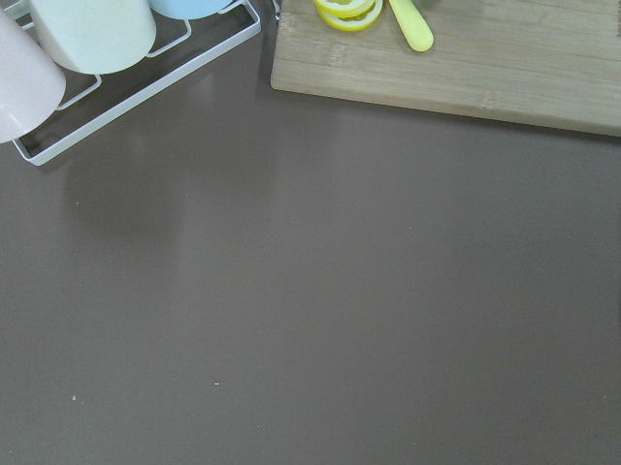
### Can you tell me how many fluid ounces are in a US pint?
16 fluid ounces

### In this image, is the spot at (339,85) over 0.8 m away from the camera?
no

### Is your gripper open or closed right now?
Can't tell; no gripper is visible

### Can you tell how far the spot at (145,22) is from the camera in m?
0.302

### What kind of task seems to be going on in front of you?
Possibly preparing or slicing lemon

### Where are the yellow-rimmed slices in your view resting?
They are on the wooden board, next to a yellow handle.

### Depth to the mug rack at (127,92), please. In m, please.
0.386

